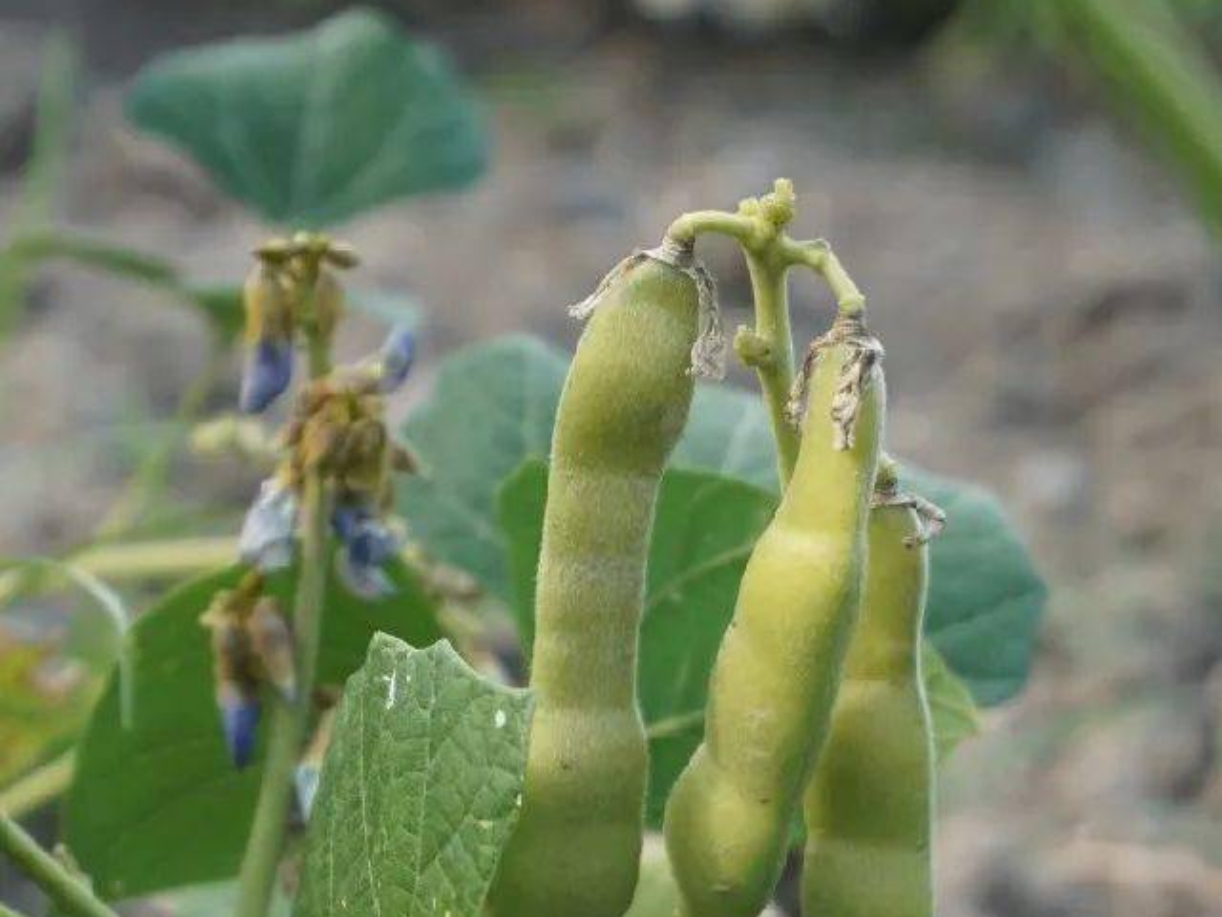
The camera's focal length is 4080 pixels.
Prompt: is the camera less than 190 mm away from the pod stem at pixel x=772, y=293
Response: No.

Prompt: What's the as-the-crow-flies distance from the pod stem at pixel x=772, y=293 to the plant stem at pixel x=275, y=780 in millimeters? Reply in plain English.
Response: Somewhere around 106 mm.

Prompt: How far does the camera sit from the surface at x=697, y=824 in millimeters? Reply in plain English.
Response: Looks like 495 mm.

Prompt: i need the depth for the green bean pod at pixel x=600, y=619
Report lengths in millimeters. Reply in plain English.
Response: I'd estimate 492 mm.

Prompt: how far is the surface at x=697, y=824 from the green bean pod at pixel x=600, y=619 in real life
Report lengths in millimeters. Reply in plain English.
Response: It's about 27 mm.

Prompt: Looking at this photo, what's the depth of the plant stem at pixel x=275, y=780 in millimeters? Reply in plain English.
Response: The plant stem at pixel x=275, y=780 sits about 543 mm away.

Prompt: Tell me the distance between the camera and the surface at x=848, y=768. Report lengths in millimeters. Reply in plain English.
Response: Estimated at 503 mm.

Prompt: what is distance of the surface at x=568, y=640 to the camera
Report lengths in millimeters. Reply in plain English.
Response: Estimated at 494 mm.

